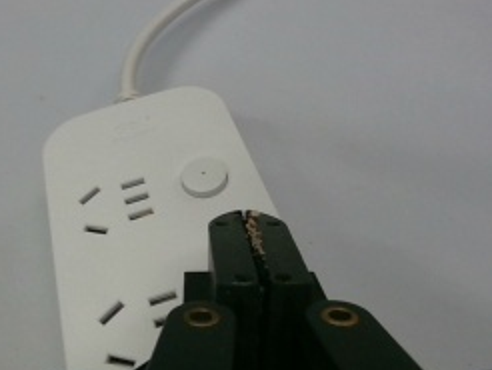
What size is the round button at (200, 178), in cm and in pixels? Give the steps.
True size ≈ 1.4 cm
Edges: (183, 178), (227, 178)
Apparent size = 227 − 183 = 44 px
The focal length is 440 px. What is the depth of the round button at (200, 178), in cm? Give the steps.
Depth = focal length × true size ÷ apparent size = 440 × 1.4 ÷ 44 = 14.0 cm
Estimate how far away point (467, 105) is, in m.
0.181
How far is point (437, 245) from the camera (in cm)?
14.8
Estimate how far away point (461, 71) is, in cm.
19.2
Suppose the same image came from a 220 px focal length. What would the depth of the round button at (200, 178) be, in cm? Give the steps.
Depth = focal length × true size ÷ apparent size = 220 × 1.4 ÷ 44 = 7.0 cm
